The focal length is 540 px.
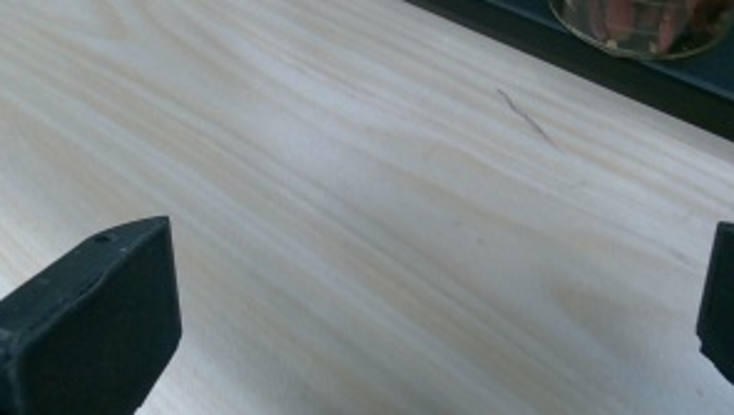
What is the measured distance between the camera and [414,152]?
7.37 inches

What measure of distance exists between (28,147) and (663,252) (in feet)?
0.729

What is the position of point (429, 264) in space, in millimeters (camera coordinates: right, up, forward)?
(19, -17, 165)

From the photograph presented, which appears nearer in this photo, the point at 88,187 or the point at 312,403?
the point at 312,403

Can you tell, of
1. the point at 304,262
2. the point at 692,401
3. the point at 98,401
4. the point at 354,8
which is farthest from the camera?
the point at 354,8

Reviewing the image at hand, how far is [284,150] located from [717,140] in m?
0.150

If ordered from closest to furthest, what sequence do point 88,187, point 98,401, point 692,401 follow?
point 98,401 < point 692,401 < point 88,187

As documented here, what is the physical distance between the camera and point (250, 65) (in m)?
0.217

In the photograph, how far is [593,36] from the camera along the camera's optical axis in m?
0.180

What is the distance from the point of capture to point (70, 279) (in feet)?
0.223

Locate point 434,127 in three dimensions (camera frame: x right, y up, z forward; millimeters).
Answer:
(24, 29, 193)

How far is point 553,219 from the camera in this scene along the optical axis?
16.9 cm

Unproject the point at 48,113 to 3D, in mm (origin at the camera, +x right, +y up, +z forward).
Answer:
(-123, 37, 213)

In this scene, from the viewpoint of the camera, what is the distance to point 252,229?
0.580 ft

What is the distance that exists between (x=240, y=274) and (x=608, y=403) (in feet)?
0.363

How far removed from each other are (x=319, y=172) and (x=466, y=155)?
2.00 inches

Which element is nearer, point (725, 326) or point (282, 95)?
point (725, 326)

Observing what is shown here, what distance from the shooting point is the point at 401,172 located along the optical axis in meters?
0.184

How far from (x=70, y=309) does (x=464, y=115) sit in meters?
0.155

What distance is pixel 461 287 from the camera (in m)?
0.160

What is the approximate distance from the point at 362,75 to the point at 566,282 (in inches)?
4.24

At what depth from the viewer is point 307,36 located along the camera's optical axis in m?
0.223

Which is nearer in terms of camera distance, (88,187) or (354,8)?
(88,187)
